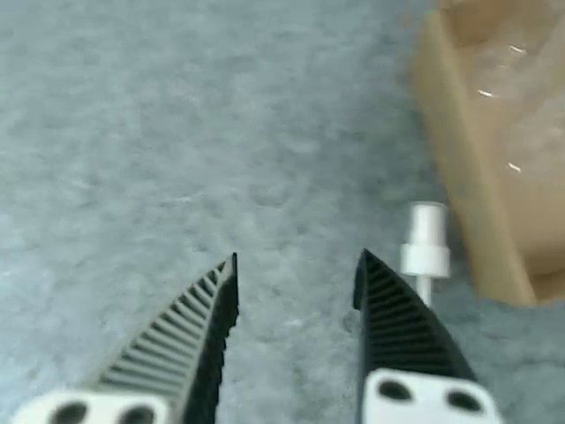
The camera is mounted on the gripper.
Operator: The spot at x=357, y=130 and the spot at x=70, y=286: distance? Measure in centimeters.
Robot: 20.9 cm.
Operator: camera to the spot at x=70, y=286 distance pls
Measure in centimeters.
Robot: 25.8 cm.
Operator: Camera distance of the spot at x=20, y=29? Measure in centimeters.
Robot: 29.4 cm.
